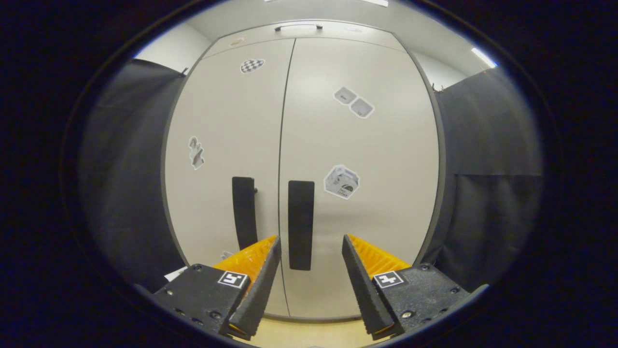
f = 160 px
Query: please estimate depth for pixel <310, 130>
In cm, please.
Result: Around 18.3 cm.
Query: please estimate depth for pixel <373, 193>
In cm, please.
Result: Around 18.1 cm.
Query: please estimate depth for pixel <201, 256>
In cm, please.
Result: Around 23.7 cm.
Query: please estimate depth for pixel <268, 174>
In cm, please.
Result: Around 19.5 cm.
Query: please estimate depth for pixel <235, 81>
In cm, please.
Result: Around 19.0 cm.
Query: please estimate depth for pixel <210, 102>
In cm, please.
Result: Around 20.2 cm.
